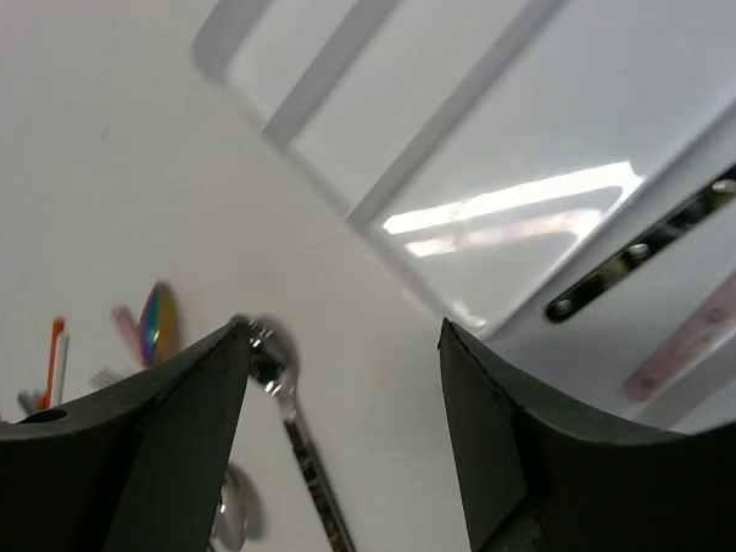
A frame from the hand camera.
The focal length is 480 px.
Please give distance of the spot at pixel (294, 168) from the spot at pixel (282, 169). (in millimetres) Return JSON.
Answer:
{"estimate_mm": 10}
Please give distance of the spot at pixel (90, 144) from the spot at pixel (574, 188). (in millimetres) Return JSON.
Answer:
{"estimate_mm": 379}
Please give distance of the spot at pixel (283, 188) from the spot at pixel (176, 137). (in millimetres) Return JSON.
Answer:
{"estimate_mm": 105}
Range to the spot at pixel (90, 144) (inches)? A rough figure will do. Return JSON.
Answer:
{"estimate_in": 16}
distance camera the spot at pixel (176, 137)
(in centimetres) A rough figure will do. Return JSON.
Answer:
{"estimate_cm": 36}
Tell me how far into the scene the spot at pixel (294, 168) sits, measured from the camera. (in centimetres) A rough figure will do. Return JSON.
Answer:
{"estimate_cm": 33}
